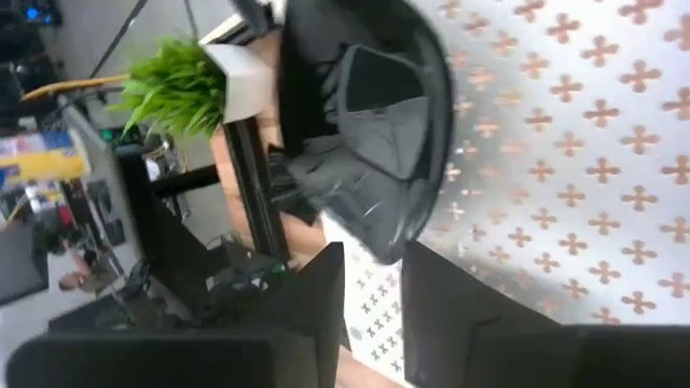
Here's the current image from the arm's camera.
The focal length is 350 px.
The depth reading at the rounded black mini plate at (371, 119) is 12 cm.
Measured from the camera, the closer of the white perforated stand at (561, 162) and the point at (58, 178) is the white perforated stand at (561, 162).
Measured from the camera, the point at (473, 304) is 7 cm away.
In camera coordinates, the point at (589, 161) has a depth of 10 cm.
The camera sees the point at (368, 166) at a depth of 13 cm.
